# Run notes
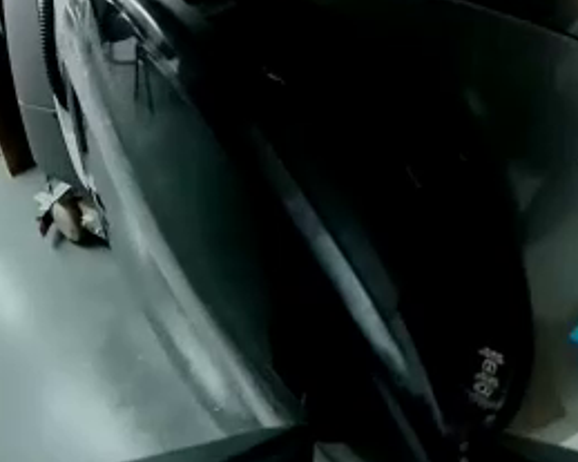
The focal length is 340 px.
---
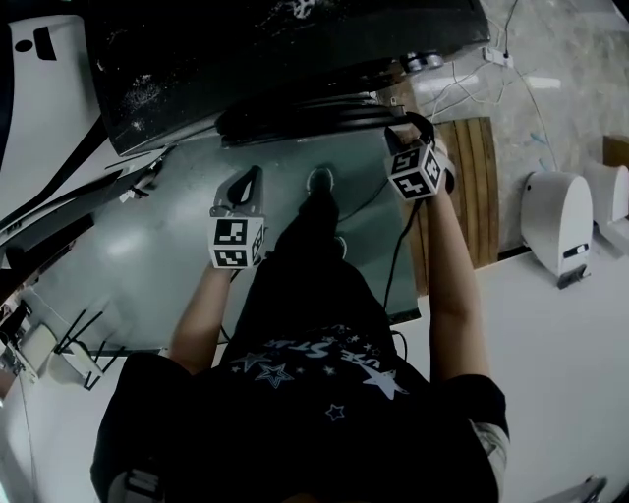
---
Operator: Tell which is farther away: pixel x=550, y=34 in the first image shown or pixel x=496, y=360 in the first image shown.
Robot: Pixel x=496, y=360 in the first image shown is the more distant one.
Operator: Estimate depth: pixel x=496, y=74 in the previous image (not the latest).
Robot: 10.2 cm.
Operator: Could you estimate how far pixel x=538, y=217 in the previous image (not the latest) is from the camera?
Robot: The depth is 11.2 cm.
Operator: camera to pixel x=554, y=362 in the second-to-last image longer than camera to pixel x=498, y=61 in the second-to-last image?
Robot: Yep.
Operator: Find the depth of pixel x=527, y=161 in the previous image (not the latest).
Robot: Roughly 10.7 cm from the viewpoint.
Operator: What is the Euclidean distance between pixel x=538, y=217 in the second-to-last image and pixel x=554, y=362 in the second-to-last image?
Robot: About 9.1 cm apart.
